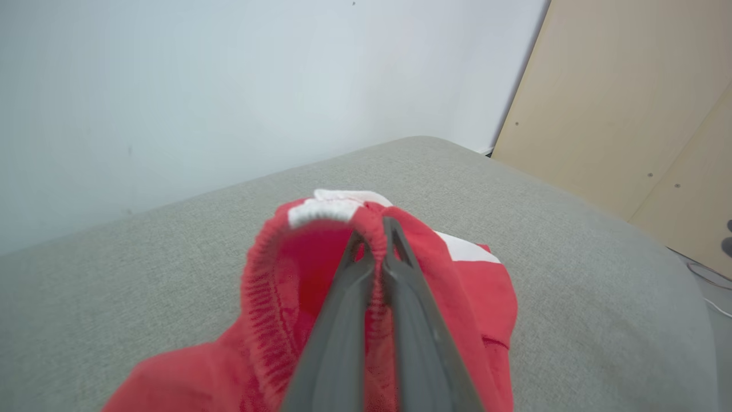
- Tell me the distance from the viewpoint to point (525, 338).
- Around 8.4 inches
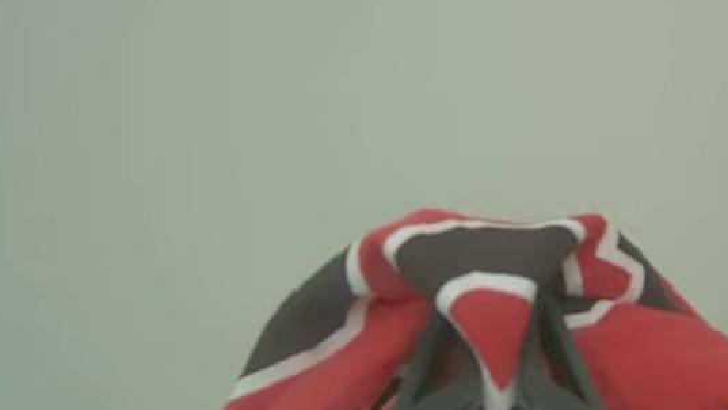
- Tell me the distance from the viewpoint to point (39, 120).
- Around 27.5 inches
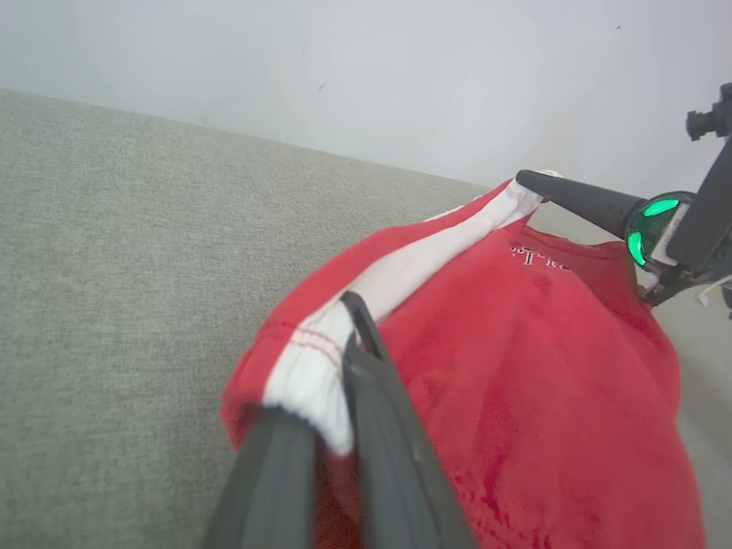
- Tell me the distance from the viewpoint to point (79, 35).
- Around 12.8 inches
